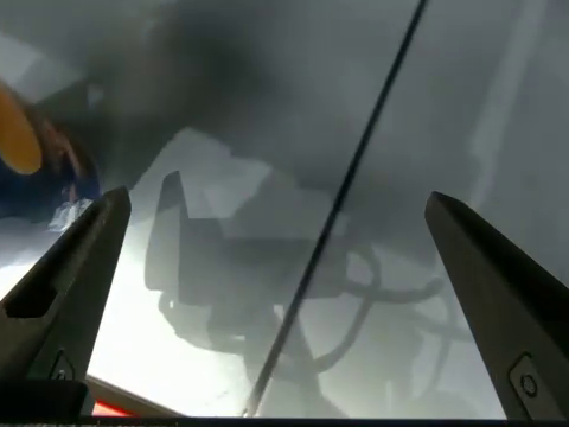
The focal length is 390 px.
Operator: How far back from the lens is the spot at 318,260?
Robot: 0.203 m
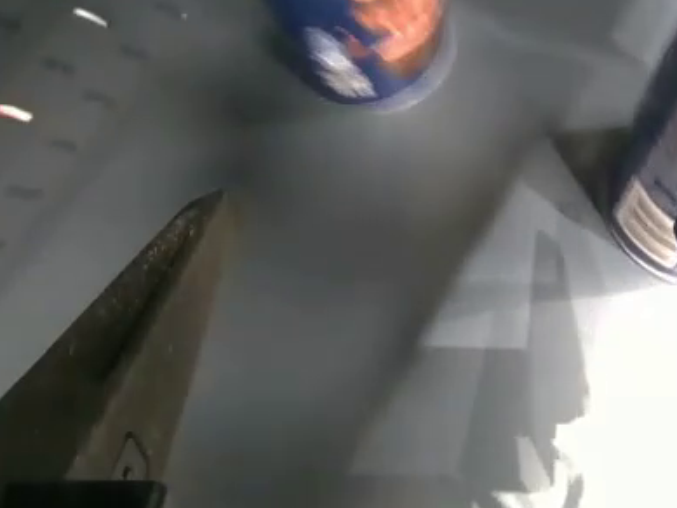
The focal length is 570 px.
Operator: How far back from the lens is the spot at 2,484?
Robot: 0.069 m
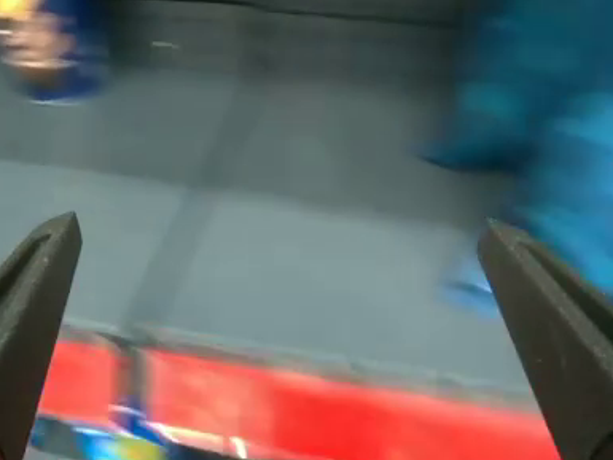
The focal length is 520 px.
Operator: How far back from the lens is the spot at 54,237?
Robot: 0.105 m
